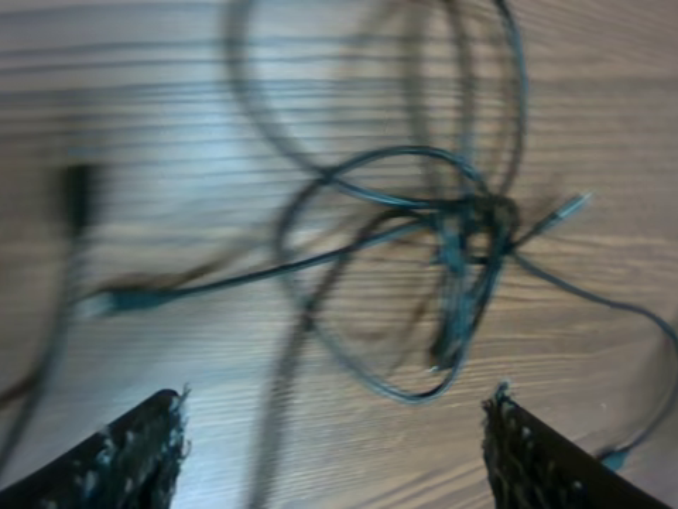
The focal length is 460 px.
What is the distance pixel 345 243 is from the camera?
252mm

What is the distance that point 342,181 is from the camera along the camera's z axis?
0.244 m

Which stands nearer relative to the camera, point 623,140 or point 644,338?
point 623,140

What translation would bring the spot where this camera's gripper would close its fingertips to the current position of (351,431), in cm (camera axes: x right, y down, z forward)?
(0.8, 7.4, 18.4)

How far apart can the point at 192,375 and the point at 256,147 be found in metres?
0.119

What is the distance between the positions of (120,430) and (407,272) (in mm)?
213

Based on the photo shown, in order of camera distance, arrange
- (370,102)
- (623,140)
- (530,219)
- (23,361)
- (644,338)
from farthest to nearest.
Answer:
(644,338), (623,140), (530,219), (370,102), (23,361)

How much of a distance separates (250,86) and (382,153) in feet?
0.253

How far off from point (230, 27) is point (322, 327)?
0.157 metres

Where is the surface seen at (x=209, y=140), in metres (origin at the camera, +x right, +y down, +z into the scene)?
(-0.060, -0.053, 0.214)

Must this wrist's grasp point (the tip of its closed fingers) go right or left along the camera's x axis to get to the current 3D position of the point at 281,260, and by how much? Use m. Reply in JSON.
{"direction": "left", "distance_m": 0.029}

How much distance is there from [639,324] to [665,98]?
0.176m

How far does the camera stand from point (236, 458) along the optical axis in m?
0.252

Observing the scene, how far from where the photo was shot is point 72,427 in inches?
8.47

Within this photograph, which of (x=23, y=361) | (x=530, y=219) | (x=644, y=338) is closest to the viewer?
(x=23, y=361)

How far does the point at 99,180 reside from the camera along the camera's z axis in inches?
7.86

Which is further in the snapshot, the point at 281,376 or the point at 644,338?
the point at 644,338

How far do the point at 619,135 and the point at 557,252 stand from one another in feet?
0.308

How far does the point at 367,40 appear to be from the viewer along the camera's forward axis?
0.235m

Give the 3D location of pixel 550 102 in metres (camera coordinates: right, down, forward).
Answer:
(0.134, -0.096, 0.289)

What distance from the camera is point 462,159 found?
0.272m

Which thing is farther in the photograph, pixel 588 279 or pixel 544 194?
pixel 588 279

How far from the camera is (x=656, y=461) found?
1.390 feet

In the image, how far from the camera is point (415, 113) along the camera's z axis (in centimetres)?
25.4

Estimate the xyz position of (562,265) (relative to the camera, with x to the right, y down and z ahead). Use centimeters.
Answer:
(15.8, 0.7, 32.3)

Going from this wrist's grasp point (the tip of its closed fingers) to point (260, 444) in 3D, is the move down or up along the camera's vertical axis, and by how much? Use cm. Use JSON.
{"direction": "down", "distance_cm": 7.3}

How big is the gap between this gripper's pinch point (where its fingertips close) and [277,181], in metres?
0.155
